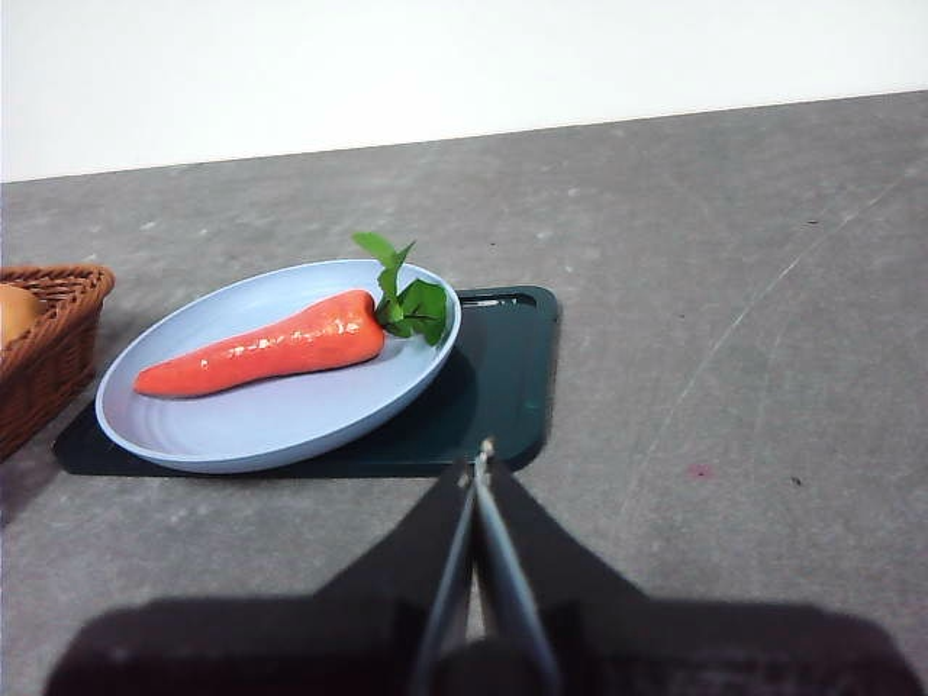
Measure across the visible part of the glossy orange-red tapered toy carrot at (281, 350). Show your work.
Physical size ≈ 13.5 cm
Edge pixels: (148, 395), (376, 319)
Size in pixels = √((376 - 148)² + (395 - 319)²) = 240 px
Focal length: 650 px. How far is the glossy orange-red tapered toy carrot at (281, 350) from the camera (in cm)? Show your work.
Depth = focal length · physical size / size in pixels = 650 · 13.5 / 240 = 36.6 cm
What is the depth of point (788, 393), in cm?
31.9
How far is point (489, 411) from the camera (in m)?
0.336
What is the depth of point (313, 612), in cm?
5.6
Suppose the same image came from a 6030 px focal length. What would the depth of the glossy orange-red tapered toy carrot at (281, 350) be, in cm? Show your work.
Depth = focal length · physical size / size in pixels = 6030 · 13.5 / 240 = 339.2 cm
